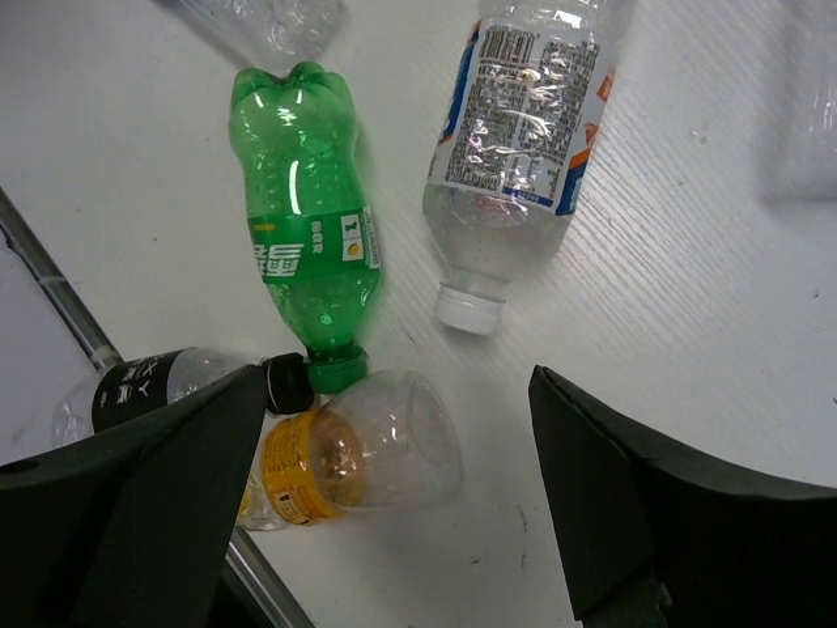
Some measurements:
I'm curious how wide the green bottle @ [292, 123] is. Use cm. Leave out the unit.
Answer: 5.8
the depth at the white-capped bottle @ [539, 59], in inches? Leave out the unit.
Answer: 8.0
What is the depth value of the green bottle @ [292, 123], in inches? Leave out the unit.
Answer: 9.1
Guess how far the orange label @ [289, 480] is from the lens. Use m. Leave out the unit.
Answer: 0.242
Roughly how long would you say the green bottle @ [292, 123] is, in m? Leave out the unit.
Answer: 0.152
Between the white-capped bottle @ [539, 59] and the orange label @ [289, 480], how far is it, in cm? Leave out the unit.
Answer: 21.4
